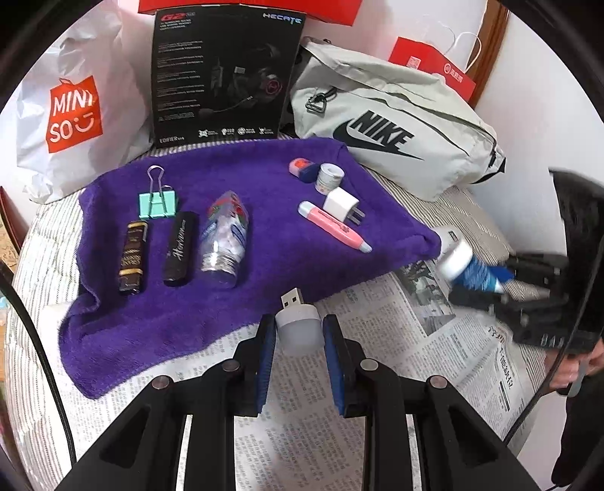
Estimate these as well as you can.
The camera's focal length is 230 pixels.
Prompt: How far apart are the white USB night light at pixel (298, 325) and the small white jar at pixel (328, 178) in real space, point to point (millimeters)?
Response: 204 millimeters

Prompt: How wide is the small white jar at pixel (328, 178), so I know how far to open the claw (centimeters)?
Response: 3 centimeters

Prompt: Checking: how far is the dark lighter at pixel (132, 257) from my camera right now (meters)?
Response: 0.17 meters

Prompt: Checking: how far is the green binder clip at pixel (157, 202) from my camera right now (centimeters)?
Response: 20 centimeters

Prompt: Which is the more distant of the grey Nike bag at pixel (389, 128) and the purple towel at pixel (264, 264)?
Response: The grey Nike bag

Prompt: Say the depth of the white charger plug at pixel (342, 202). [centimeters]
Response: 24 centimeters

